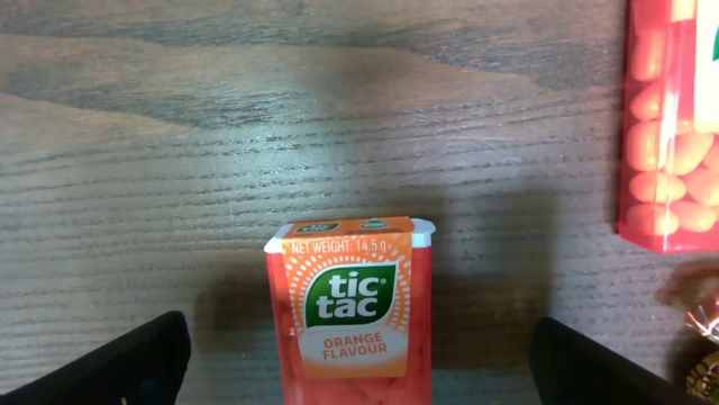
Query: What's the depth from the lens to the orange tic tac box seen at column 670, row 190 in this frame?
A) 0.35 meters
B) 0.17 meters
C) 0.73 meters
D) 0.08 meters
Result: D
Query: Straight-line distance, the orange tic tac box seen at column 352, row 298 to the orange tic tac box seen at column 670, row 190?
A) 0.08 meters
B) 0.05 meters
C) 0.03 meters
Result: A
